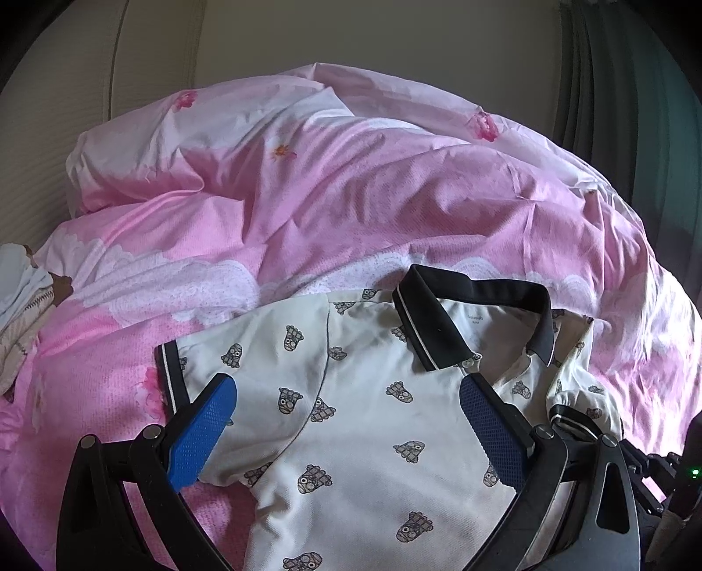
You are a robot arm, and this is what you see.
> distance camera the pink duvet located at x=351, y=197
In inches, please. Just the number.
13.7
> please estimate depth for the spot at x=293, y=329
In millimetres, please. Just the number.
229
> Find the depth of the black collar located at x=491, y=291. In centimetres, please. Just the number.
26.6
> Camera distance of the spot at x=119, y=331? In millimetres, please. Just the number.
186
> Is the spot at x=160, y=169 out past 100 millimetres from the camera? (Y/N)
Y
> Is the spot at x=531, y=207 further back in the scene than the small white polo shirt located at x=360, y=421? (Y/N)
Y
